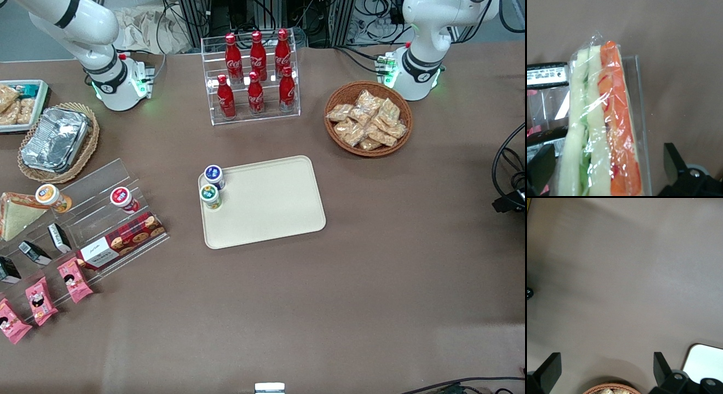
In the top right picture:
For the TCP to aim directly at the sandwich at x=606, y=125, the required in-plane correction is 0.2 centimeters to the left and 2.3 centimeters up.
